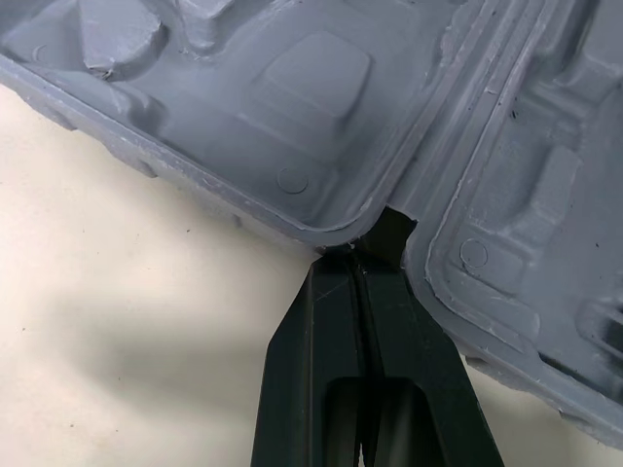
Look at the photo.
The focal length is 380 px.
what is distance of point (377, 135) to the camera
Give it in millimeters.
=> 104 mm.
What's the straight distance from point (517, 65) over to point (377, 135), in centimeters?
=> 4.4 cm.
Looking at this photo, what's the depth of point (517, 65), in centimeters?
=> 10.6 cm.
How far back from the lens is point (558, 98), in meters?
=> 0.115 m.
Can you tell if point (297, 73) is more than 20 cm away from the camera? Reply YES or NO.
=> NO.
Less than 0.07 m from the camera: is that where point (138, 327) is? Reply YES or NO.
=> NO.
